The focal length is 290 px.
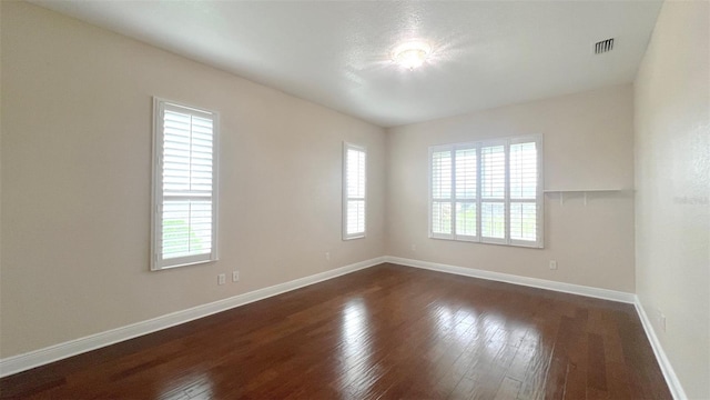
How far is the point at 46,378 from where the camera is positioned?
2.17 metres

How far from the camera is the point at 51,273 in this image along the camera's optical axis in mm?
2387

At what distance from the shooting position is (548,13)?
2406mm

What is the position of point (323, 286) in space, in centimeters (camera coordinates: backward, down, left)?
(-452, 132, 49)

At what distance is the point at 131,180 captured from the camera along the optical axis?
2.81 metres

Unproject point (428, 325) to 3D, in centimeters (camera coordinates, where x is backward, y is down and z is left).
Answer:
(-312, 132, -78)

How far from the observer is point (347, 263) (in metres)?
5.36

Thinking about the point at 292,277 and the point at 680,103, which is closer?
the point at 680,103

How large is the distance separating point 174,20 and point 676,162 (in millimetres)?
3968

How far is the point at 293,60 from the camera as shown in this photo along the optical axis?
3234 mm

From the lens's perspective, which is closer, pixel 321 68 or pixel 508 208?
pixel 321 68

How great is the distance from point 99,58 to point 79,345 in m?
2.50

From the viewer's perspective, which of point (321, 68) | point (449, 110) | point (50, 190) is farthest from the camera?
point (449, 110)

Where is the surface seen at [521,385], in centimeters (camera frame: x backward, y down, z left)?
(-211, 132, -120)

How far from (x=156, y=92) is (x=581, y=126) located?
5328mm

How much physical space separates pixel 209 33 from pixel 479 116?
165 inches

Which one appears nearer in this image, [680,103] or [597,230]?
[680,103]

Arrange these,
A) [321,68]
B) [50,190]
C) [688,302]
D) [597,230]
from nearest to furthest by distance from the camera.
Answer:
[688,302] < [50,190] < [321,68] < [597,230]

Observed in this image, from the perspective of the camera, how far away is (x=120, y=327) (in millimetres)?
2732

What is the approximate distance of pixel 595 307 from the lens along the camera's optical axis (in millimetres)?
3629

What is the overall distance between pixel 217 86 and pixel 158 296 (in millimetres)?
2398

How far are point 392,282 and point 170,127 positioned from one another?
366 cm

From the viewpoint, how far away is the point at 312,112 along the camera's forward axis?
4.68 meters
